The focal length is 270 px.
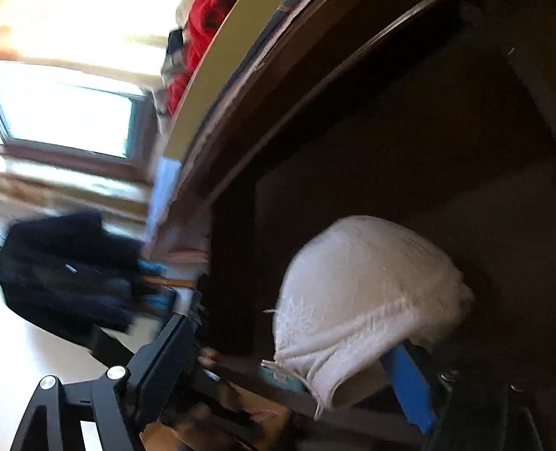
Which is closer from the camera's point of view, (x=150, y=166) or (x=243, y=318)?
(x=243, y=318)

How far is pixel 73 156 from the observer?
1227mm

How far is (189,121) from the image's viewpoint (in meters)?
0.234

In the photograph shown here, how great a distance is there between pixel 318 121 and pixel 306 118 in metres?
0.033

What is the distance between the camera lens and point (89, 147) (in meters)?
1.241

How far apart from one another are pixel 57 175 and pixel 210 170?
60.87 inches

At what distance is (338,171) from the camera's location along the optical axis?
29.1 centimetres

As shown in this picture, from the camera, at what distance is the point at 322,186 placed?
12.23 inches

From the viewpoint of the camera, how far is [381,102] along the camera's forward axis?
9.76 inches

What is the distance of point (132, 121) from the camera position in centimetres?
106.3

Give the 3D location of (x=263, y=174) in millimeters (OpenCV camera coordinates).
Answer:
(-24, -87, 450)

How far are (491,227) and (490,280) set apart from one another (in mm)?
36

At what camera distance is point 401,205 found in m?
0.214

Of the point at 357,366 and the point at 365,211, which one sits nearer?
the point at 357,366

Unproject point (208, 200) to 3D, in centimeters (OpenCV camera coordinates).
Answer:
(-9.5, -3.5, 35.8)

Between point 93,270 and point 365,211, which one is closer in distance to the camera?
point 365,211

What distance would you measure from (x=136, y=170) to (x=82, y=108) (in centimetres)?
56.0
